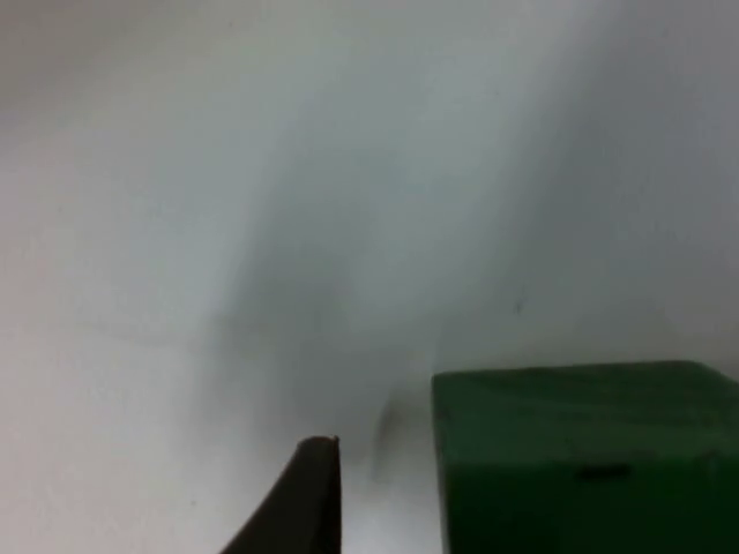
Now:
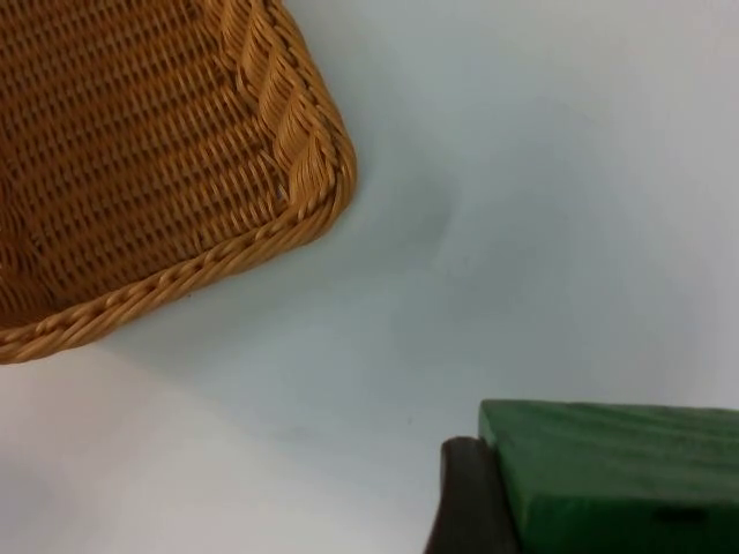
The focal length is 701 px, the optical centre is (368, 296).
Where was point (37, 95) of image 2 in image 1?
out of view
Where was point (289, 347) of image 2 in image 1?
[169, 118]
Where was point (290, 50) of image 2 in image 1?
out of view
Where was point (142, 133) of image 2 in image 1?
out of view
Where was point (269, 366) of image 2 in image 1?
[119, 170]
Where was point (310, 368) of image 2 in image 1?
[228, 178]
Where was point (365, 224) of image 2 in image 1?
out of view
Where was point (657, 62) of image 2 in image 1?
out of view
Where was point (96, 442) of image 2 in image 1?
out of view
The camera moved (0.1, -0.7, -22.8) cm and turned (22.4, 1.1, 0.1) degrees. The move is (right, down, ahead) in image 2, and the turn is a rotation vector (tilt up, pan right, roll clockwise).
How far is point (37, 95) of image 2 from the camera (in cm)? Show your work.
Same point in image 1: out of view, so can't triangulate
Estimated depth ≈ 39.5 cm
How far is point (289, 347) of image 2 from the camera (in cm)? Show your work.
Same point in image 1: (169, 118)
Lens distortion: small
With the camera's turn undone = (169, 118) rotated by (-22.4, -1.1, -0.1) degrees = (158, 397)
Parallax in x = 158 − 289 = -131 px
Pixels from centre = 158 − 368 = -210 px
Depth = (focal length × move right − pixels from centre × move ahead) / parallax = (701 × 0.1 − (-210) × (-22.8)) / (-131) = (70.1 − 4788) / (-131) = -4717.9 / (-131) = 36.0 cm
